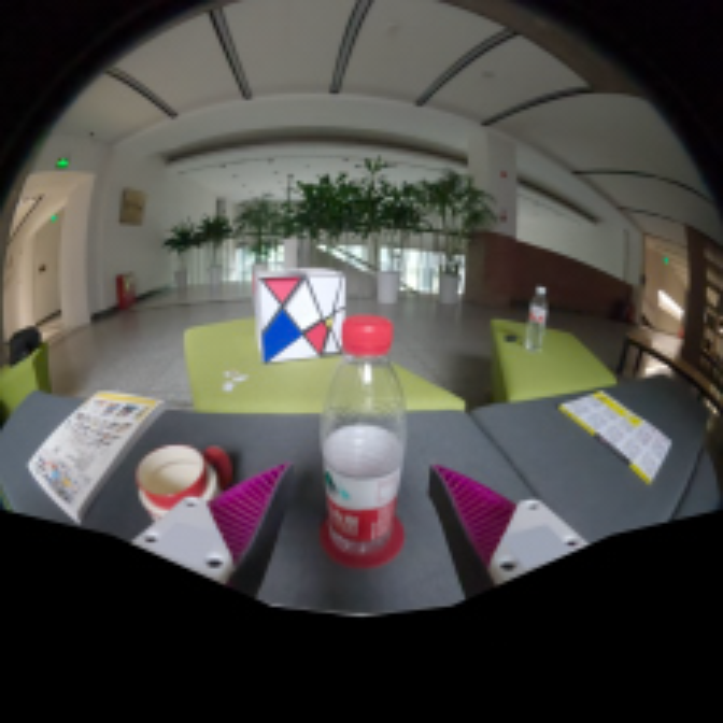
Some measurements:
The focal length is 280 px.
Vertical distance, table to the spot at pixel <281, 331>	92 millimeters
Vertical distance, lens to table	272 millimeters
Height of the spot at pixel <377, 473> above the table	133 millimeters
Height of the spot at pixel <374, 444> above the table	157 millimeters
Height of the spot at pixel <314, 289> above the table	189 millimeters
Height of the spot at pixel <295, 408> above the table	0 millimeters
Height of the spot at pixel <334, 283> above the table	202 millimeters
